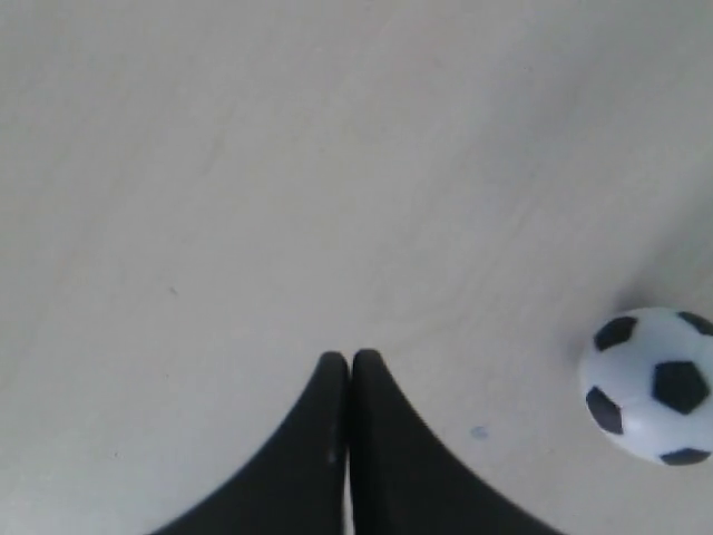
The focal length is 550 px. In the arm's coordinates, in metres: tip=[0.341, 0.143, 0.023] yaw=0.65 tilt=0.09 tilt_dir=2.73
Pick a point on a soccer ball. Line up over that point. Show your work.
Soccer ball: at (652, 386)
Spot straight below the gripper: (356, 330)
Error right in the picture ~ 0.063 m
Error up in the picture ~ 0.005 m (as if seen from straight overhead; perspective puts the point's pixel below the landing spot)
Picture right, in the arm's axes = (cos(yaw), sin(yaw)) = (cos(0.65), sin(0.65)) = (0.796, 0.605)
Picture up, in the arm's axes = (-sin(yaw), cos(yaw)) = (-0.605, 0.796)
Move = error right * picture right + error up * picture up = 0.063 * (0.796, 0.605) + 0.005 * (-0.605, 0.796) = (0.047, 0.042) m
Target = tip + move = (0.341, 0.143) + (0.047, 0.042) = (0.388, 0.185) m
Distance to move = sqrt(0.047**2 + 0.042**2) = 0.063 m
Lined up to begin with (within 0.02 m)? 0.063 >= 0.02, so no
